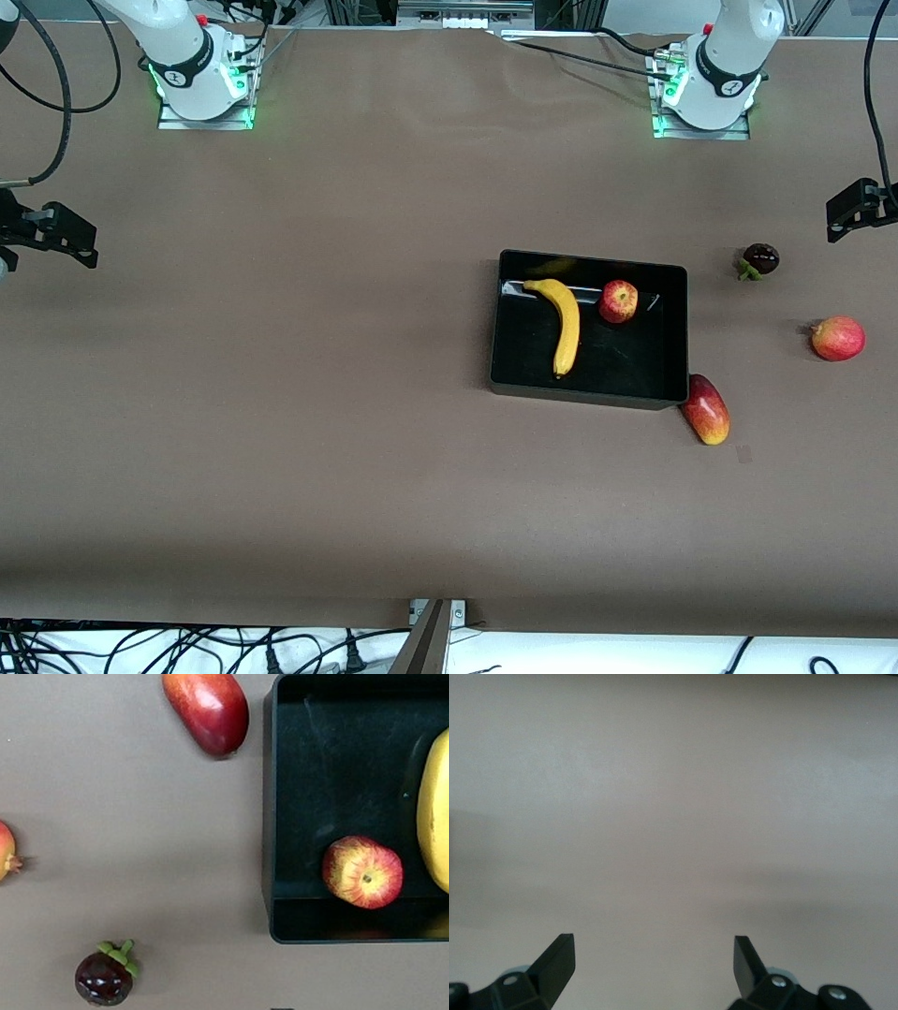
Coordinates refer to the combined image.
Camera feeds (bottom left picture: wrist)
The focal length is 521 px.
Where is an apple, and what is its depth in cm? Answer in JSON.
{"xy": [363, 873], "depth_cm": 49.3}
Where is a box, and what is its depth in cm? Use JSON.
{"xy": [271, 821], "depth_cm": 46.8}
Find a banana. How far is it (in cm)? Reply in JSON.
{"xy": [445, 814], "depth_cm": 50.7}
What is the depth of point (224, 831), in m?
0.555
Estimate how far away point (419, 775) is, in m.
0.539
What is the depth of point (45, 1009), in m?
0.601
